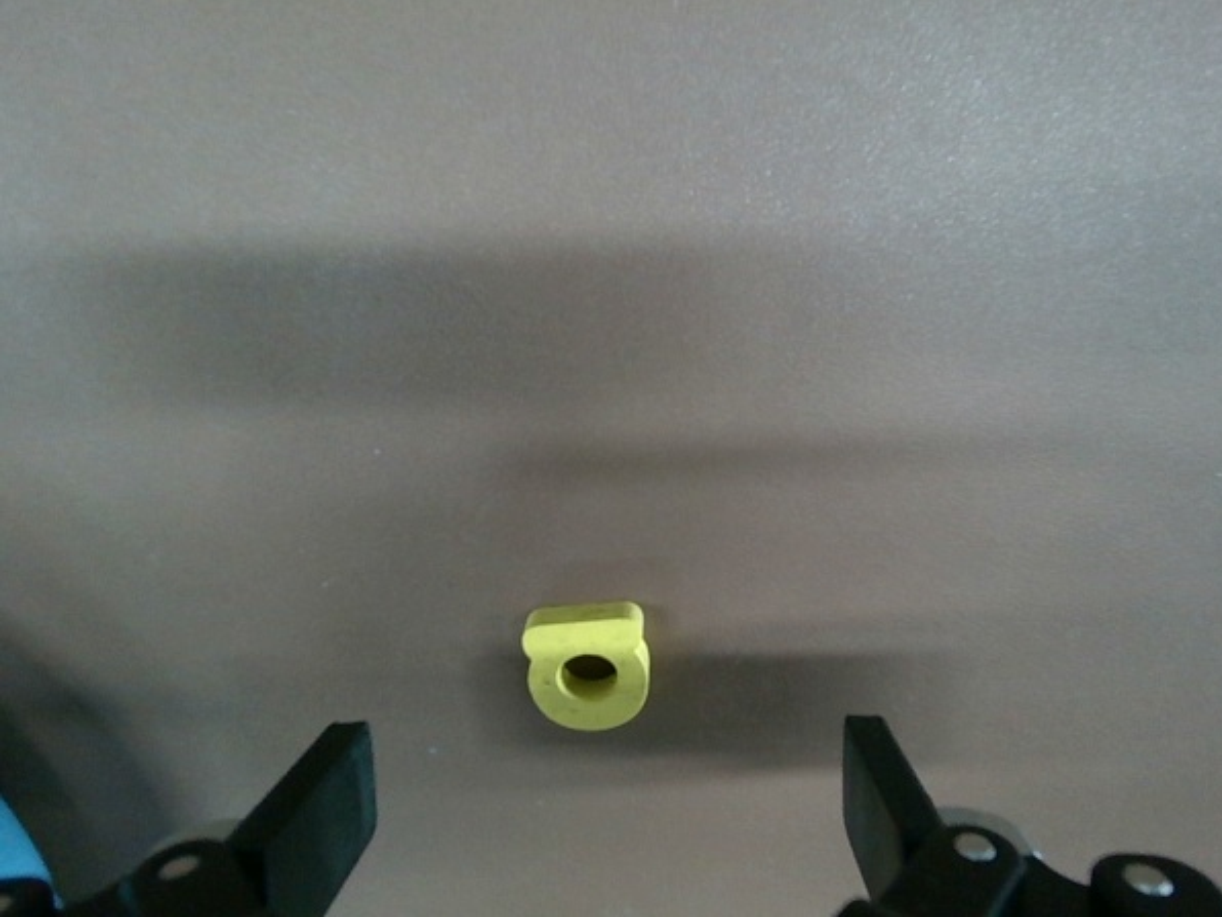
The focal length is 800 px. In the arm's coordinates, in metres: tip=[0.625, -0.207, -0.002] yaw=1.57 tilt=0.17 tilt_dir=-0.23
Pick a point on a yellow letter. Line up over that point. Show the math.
Yellow letter: at (587, 667)
Where the gripper would land: (612, 734)
Offset right in the image ≈ -0.005 m
Offset up in the image ≈ 0.013 m
Image right, in the arm's axes = (cos(yaw), sin(yaw)) = (cos(1.57), sin(1.57)) = (0.001, 1.000)
Image up, in the arm's axes = (-sin(yaw), cos(yaw)) = (-1.000, 0.001)
Move = offset right × image right + offset up × image up = -0.005 × (0.001, 1.000) + 0.013 × (-1.000, 0.001) = (-0.013, -0.005) m
New position = tip + move = (0.625, -0.207) + (-0.013, -0.005) = (0.612, -0.212) m
Length of the move = √((-0.013)² + (-0.005)²) = 0.014 m
Lined up to begin with (within 0.02 m)? 0.014 < 0.02, so yes
